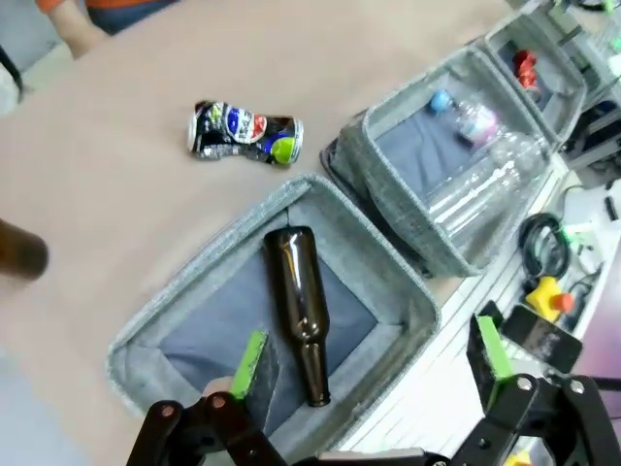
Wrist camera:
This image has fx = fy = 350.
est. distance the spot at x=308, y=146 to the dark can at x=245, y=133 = 4 inches
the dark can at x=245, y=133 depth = 15 inches
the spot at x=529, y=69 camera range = 22 inches
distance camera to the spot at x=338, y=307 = 16 inches
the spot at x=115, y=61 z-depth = 16 inches
